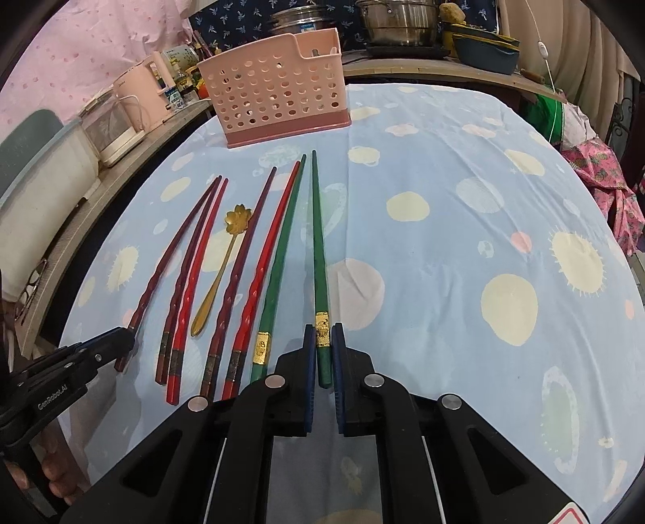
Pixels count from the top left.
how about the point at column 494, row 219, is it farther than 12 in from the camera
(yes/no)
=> no
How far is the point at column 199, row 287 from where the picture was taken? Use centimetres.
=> Roughly 17.7 cm from the viewpoint.
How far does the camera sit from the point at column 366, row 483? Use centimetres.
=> 8.6 cm from the camera.
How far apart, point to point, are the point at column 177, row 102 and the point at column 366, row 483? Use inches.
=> That's roughly 40.7 in.
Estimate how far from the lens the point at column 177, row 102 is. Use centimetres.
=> Roughly 62.1 cm from the viewpoint.
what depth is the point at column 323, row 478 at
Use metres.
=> 0.091 m.
